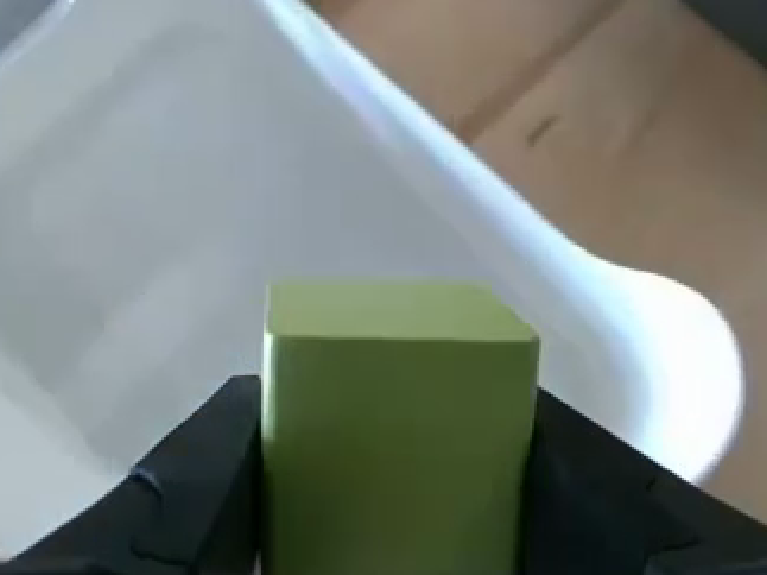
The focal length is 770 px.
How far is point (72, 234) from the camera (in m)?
0.247
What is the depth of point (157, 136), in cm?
24.9
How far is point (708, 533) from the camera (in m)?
0.065
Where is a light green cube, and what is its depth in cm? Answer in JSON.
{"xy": [400, 357], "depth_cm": 8.2}
